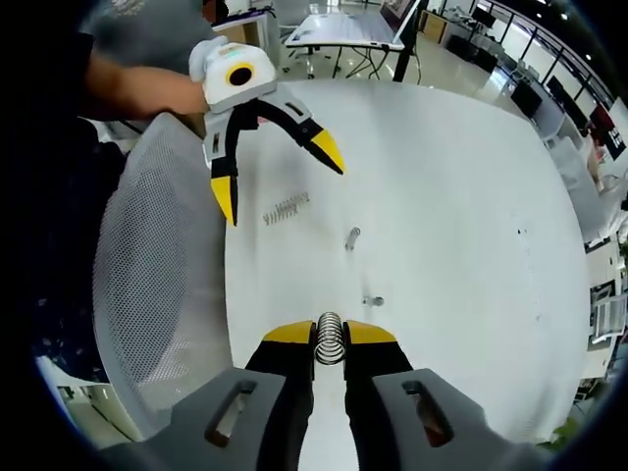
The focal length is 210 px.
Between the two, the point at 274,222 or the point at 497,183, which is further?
the point at 497,183

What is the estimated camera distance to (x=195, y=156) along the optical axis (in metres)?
0.278

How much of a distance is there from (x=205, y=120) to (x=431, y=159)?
1.292 feet

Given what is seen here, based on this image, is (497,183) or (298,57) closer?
(497,183)

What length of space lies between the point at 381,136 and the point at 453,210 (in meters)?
0.202

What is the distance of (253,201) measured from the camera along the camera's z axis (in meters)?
0.321

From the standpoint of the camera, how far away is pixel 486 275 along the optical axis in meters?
0.279

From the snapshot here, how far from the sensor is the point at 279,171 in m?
0.342

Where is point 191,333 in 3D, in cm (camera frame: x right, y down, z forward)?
(-18.3, 14.4, 22.3)

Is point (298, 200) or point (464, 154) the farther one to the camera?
point (464, 154)

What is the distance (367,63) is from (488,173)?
2.296m

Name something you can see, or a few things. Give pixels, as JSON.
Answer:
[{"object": "mesh chair", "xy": [162, 294]}]

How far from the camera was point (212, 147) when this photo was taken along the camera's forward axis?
0.591 feet

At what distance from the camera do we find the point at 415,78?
177.0 centimetres

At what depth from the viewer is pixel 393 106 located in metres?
0.419

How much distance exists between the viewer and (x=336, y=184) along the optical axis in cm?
33.3

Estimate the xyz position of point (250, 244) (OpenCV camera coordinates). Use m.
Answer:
(-0.106, 0.021, 0.296)

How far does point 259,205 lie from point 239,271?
108 mm
